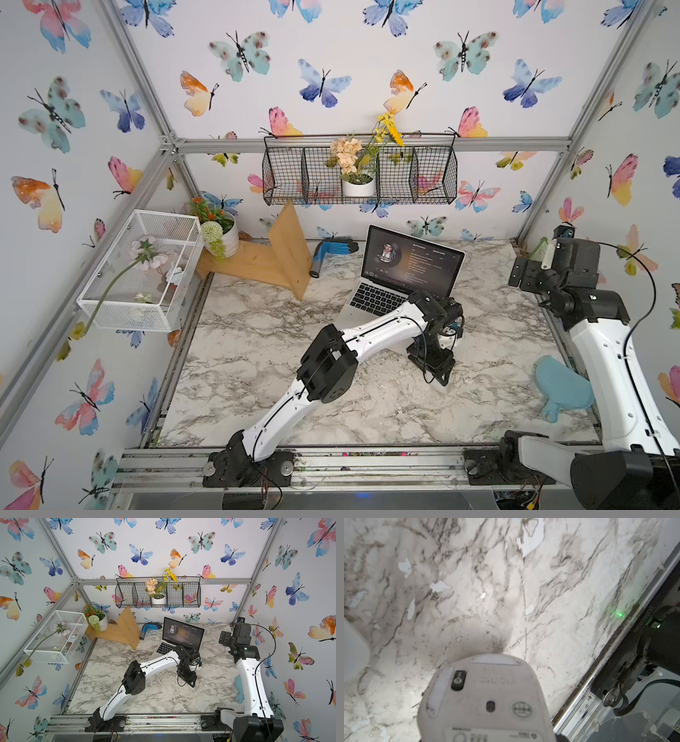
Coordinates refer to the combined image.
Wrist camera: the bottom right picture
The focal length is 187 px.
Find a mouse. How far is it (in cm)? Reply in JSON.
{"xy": [491, 729], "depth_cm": 7.2}
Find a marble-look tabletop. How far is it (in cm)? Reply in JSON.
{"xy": [482, 568], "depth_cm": 11.9}
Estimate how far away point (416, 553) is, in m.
0.100
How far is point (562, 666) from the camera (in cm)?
19.5
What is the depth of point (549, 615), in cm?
15.9
